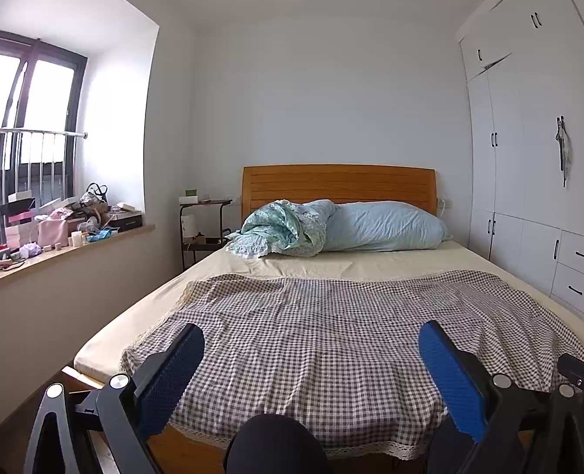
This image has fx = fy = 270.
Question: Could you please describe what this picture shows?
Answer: A bedroom with a large bed covered by a checked blanket, a wooden headboard, tall white cupboards and a cluttered windowsill, seen from behind a gripper's dark jaws.

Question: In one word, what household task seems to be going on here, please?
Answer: Bedmaking

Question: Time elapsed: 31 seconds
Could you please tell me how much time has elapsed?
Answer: 31 seconds have elapsed.

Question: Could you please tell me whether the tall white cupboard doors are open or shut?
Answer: They are shut.

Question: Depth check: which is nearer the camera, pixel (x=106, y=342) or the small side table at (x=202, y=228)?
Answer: pixel (x=106, y=342)

